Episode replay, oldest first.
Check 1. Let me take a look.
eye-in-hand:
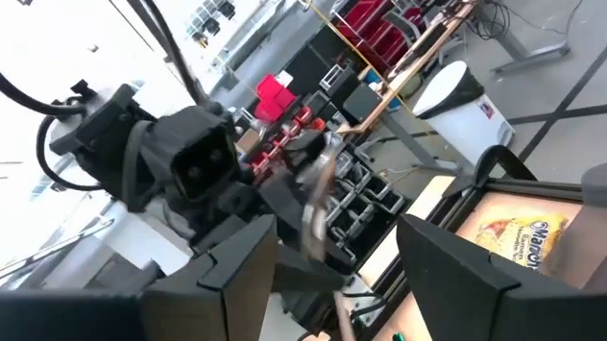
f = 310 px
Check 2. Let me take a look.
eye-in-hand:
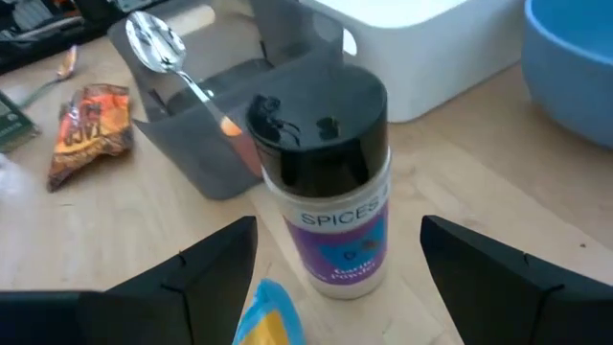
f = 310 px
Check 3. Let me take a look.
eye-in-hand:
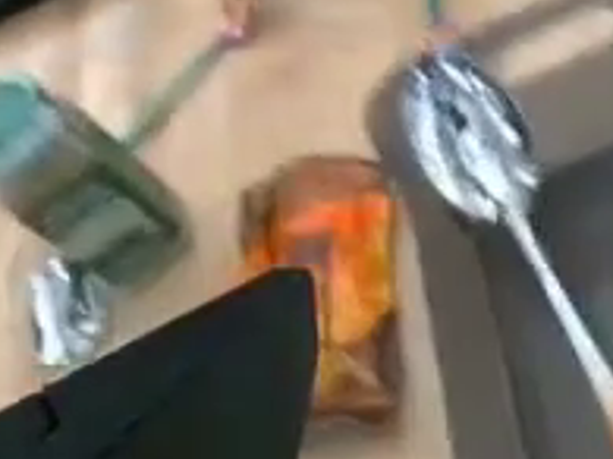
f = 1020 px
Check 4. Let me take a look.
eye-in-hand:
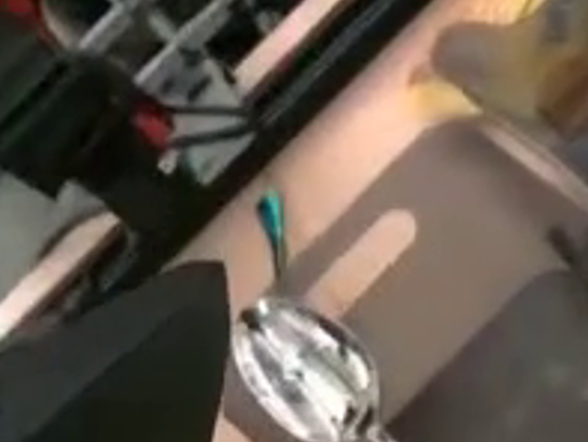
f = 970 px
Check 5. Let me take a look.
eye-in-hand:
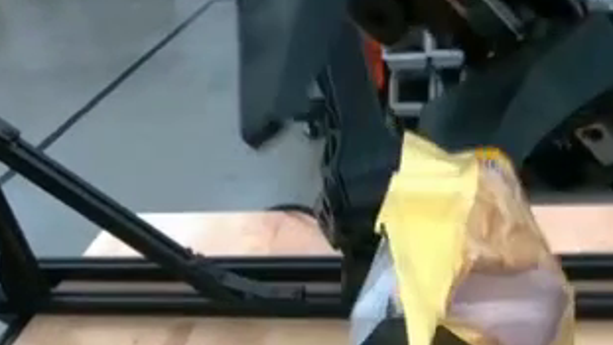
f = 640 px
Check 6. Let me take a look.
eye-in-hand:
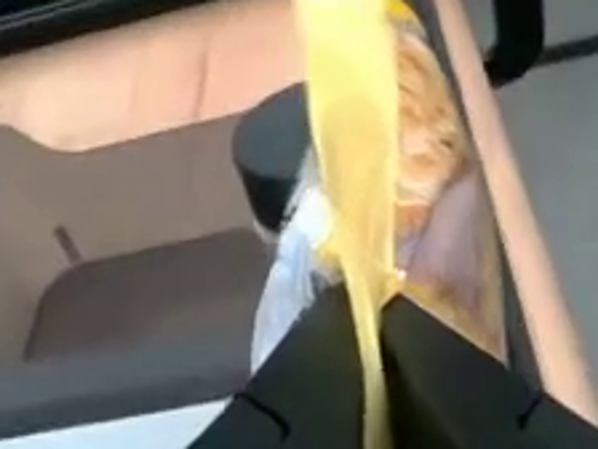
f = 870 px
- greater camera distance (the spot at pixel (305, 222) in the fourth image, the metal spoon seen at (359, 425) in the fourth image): spot at pixel (305, 222) in the fourth image
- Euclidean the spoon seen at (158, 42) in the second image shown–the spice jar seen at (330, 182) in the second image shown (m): 0.26
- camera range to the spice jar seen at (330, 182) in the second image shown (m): 0.10
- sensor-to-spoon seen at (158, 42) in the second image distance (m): 0.28
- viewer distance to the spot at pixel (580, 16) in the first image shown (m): 2.43
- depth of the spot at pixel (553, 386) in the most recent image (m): 0.28
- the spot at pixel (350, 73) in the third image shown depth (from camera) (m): 0.51
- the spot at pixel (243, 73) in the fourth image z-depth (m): 0.81
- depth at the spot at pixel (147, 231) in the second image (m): 0.22
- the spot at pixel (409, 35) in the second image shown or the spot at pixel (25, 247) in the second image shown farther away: spot at pixel (25, 247) in the second image shown
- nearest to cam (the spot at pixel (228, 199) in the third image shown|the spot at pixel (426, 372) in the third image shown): spot at pixel (426, 372) in the third image shown
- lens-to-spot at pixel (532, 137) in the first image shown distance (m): 1.91
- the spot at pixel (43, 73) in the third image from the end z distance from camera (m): 0.60
